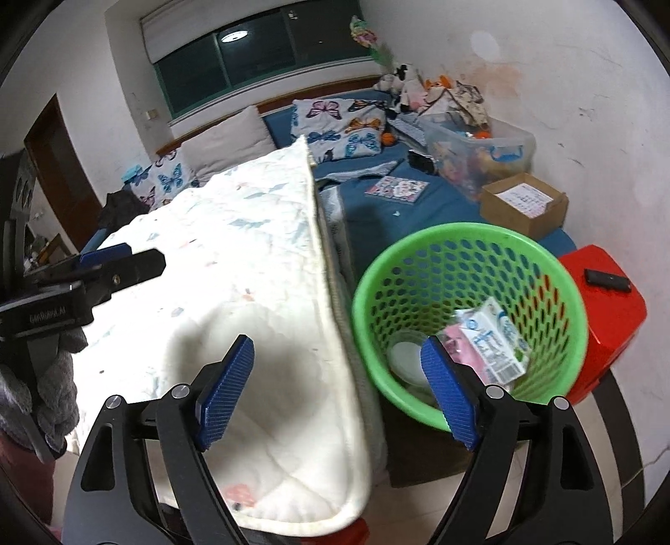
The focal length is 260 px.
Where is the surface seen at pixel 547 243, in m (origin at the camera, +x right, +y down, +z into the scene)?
(0.640, -0.082, 0.592)

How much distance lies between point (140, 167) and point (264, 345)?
2240 millimetres

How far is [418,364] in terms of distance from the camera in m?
0.329

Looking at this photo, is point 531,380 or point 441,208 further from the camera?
point 441,208

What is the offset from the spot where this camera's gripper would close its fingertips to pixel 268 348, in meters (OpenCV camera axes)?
(-0.061, 0.032, 0.085)

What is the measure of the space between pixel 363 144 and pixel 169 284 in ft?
4.317

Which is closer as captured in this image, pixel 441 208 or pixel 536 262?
pixel 536 262

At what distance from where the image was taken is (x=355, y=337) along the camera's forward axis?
240mm

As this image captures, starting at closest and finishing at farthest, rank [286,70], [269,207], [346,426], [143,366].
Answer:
[346,426] → [143,366] → [269,207] → [286,70]

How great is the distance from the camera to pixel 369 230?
82.1 centimetres

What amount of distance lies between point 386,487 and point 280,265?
377 millimetres

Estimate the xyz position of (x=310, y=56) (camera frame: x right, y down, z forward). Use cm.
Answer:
(-24.7, -197.4, 177.6)

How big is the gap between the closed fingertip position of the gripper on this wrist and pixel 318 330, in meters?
0.090

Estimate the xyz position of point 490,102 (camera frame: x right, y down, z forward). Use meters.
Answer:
(0.649, -0.711, 0.775)

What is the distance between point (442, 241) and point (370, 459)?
28.5cm

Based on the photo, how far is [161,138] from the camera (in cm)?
170.4

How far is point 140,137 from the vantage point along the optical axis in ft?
4.625

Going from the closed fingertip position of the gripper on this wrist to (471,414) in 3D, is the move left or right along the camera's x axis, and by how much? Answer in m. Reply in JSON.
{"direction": "right", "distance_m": 0.041}

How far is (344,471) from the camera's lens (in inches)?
5.10

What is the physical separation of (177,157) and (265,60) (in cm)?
128.9

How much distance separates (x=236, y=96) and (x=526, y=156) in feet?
7.497

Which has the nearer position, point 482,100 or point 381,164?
point 482,100

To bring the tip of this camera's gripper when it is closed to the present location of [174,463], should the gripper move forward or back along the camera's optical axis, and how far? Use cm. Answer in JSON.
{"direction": "back", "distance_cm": 8.9}

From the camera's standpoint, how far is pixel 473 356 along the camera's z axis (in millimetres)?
292

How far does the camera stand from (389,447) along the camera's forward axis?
342 millimetres

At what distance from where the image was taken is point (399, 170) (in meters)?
1.105

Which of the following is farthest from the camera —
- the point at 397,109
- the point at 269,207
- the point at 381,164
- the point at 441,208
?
the point at 397,109
